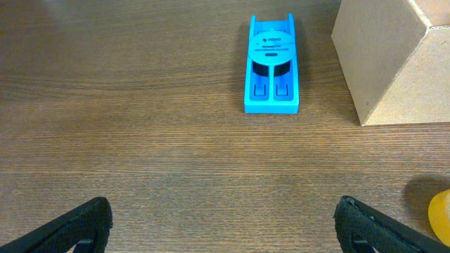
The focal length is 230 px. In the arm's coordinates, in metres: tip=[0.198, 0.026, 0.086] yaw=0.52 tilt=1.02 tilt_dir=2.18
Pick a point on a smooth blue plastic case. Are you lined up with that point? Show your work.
Smooth blue plastic case: pixel (272, 87)
Where the gripper would land if lowered vertically: (242, 236)
Error right in the image ≈ 0.035 m
Error up in the image ≈ 0.132 m
Image right, in the arm's axes = (cos(yaw), sin(yaw)) = (cos(0.52), sin(0.52)) = (0.868, 0.497)
Image up, in the arm's axes = (-sin(yaw), cos(yaw)) = (-0.497, 0.868)
Move = error right × image right + error up × image up = 0.035 × (0.868, 0.497) + 0.132 × (-0.497, 0.868) = (-0.035, 0.132) m
New position = tip + move = (0.198, 0.026) + (-0.035, 0.132) = (0.163, 0.158) m
Length of the move = √((-0.035)² + 0.132²) = 0.137 m
Lined up (within 0.02 m)? 0.137 ≥ 0.02, so no
